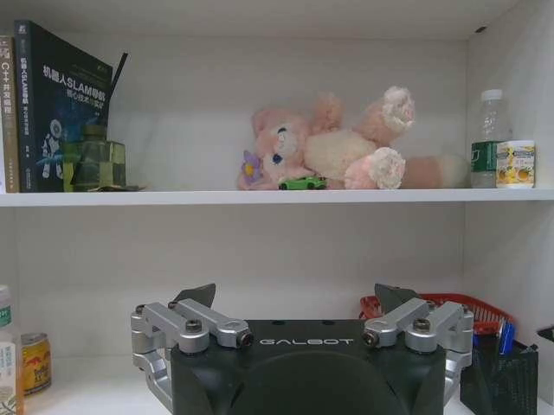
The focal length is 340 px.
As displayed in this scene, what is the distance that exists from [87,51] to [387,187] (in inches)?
25.33

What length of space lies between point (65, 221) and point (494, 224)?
864 millimetres

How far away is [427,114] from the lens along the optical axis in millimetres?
736

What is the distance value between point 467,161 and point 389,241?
0.225 meters

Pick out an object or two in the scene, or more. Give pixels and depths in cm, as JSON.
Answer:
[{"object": "small can", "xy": [35, 363], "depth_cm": 57.9}, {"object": "pink plush bear", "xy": [332, 146], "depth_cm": 60.7}, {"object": "little green toy car", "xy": [304, 182], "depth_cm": 55.6}]

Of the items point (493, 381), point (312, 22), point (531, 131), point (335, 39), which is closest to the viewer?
point (493, 381)

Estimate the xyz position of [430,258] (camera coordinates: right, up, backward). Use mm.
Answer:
(339, -104, -757)

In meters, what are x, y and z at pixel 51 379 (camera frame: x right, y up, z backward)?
(-0.425, -0.312, -0.631)

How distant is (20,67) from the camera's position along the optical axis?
502mm

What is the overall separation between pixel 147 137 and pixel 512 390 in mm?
767

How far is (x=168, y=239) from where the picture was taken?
0.716 m

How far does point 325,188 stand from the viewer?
0.567m

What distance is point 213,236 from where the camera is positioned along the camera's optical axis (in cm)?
72.2

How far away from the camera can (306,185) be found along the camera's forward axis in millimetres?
554

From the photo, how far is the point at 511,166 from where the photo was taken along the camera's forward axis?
21.90 inches

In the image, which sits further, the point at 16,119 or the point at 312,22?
the point at 312,22

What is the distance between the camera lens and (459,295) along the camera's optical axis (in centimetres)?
74.1

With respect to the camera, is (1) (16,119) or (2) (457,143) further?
(2) (457,143)
